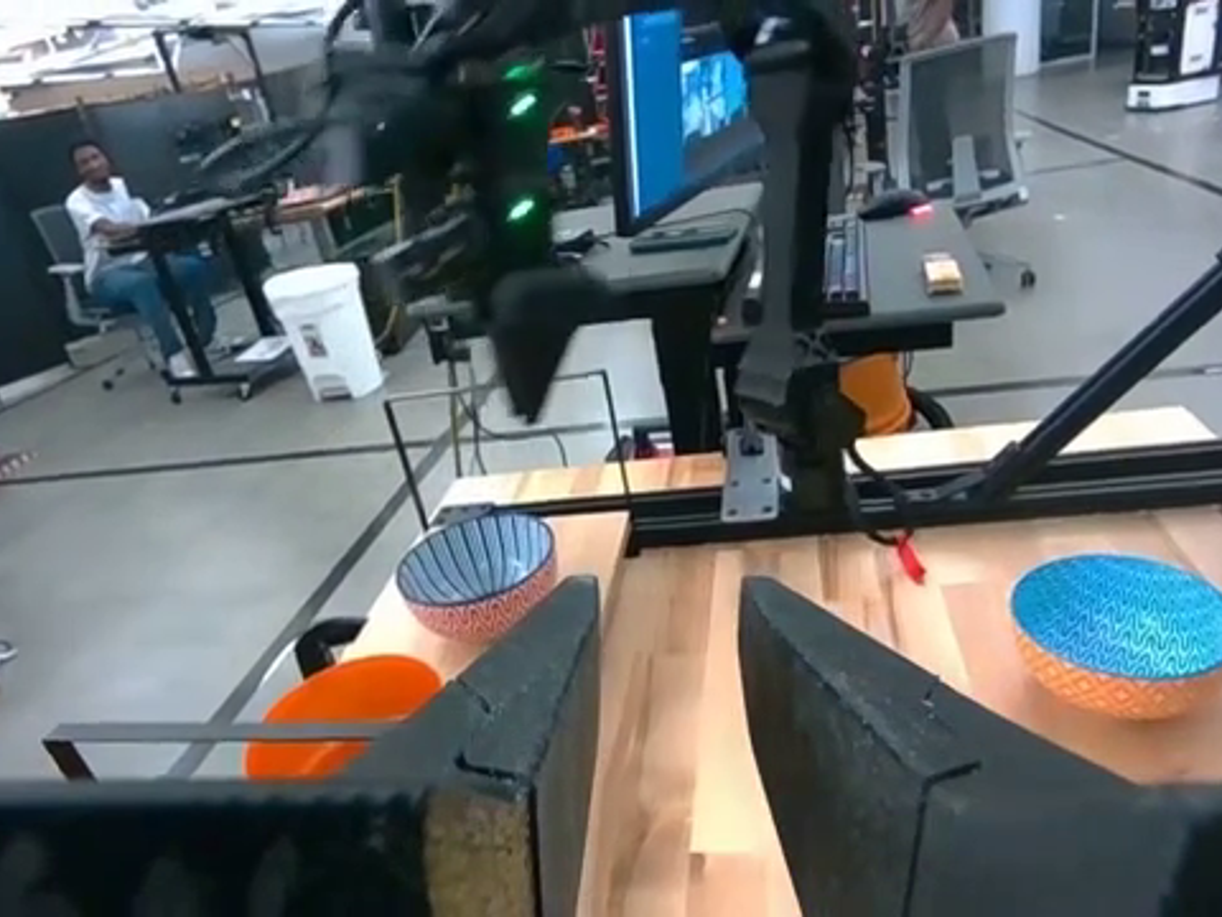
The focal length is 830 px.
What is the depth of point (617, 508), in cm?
80.7
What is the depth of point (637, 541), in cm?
76.5
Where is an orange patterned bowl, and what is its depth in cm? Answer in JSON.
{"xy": [1129, 625], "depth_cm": 52.2}
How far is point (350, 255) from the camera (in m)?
4.937
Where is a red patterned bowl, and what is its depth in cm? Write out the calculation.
Pixel: (477, 571)
Edge pixels: (420, 622), (540, 519)
Span in pixels = √((540 - 420)² + (622 - 519)²) = 158 px
True span ≈ 11.7 cm
Distance from the camera = focal length · true span / span in pixels = 830 · 11.7 / 158 = 61.5 cm
